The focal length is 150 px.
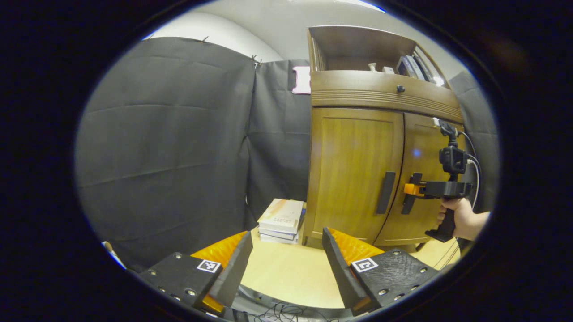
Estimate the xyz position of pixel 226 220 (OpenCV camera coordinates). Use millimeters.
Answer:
(-414, 454, 869)

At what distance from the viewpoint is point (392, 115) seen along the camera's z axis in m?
0.308

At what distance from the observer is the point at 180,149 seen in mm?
593

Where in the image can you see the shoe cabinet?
(358, 169)

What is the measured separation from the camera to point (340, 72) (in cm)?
34.1

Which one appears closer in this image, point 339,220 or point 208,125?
point 339,220

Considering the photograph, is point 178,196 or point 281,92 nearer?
point 178,196

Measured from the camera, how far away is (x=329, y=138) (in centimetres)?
40.8

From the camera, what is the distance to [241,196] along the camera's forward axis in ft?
3.274

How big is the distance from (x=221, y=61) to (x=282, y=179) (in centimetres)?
114.0

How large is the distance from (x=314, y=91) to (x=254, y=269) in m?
0.762

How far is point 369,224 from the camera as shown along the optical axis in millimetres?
392

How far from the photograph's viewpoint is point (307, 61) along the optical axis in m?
0.965

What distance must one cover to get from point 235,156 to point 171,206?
563mm

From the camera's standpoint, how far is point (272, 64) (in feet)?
3.233

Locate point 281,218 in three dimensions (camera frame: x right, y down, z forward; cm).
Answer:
(-2.0, 28.5, 59.9)

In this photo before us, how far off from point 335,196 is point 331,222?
124mm

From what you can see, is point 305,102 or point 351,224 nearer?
point 351,224
